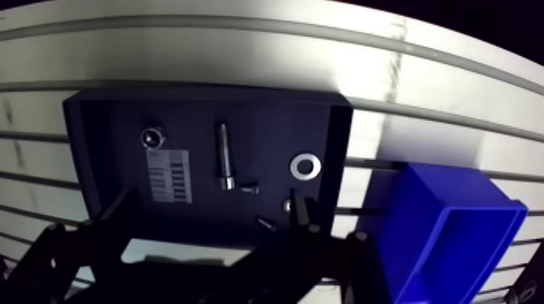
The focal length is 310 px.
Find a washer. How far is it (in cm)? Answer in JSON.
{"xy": [307, 156], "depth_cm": 23.7}
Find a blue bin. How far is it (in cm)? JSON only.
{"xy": [454, 220], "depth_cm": 27.4}
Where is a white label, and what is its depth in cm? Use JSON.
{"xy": [168, 170], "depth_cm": 24.4}
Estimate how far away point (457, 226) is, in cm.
27.0
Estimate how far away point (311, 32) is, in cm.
20.8
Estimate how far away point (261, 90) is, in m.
0.21
